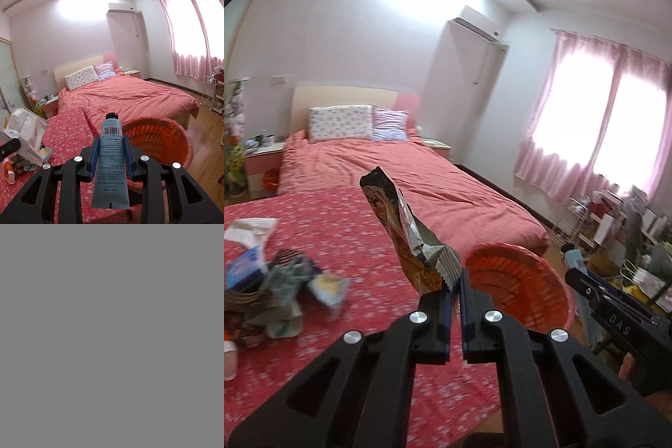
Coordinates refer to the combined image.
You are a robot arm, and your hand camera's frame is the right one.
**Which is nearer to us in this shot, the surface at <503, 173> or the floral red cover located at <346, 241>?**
the floral red cover located at <346, 241>

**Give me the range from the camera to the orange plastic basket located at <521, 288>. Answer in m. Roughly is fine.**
approximately 0.47 m

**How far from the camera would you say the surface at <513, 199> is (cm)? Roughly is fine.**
approximately 267 cm

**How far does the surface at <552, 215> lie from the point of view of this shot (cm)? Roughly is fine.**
approximately 225 cm

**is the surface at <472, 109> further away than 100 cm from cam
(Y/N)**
Y

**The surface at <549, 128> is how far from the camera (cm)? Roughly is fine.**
approximately 205 cm

